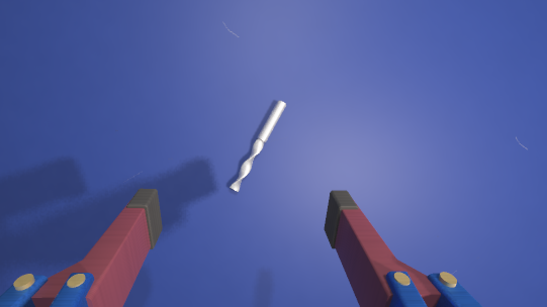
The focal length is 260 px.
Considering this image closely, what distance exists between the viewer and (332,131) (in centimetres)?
25.5

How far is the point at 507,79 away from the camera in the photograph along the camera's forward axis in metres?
0.291

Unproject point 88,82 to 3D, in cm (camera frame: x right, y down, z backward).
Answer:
(-16.1, -6.1, -21.3)

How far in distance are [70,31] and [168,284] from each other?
0.776 ft

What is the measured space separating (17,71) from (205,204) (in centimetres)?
19.4

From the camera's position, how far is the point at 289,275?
24.9 centimetres

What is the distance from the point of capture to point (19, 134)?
0.668ft

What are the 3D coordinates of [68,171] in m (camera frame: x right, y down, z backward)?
(-0.176, 0.016, -0.211)

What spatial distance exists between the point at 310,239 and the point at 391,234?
0.083 metres

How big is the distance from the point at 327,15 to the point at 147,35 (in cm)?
17.0

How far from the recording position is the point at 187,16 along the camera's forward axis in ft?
0.749

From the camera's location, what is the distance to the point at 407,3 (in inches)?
10.59

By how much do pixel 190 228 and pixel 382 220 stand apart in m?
0.186

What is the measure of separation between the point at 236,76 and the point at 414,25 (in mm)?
189

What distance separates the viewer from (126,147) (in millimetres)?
220

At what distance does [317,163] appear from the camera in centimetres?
25.3

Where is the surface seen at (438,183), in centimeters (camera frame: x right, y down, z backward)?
(16.6, 3.1, -27.7)

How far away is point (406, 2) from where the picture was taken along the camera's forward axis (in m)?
0.269
